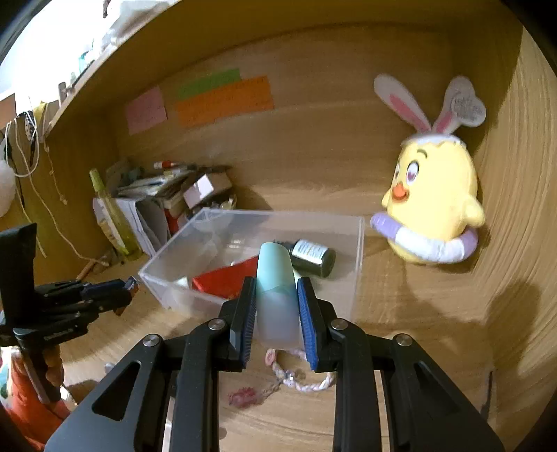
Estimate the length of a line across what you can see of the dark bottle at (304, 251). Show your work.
Actual size ~ 4.0 cm
Edges: (299, 269), (308, 240)
Size in the image = sqrt((308 - 299)**2 + (269 - 240)**2) = 30 px
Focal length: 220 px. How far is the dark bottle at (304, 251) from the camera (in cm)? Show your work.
Distance = focal length * actual size / size in the image = 220 * 4.0 / 30 = 29.3 cm
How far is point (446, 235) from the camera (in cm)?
18.8
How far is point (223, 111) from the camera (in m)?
0.349
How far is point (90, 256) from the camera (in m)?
0.409
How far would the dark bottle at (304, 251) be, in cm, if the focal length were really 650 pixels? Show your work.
Distance = focal length * actual size / size in the image = 650 * 4.0 / 30 = 86.7 cm
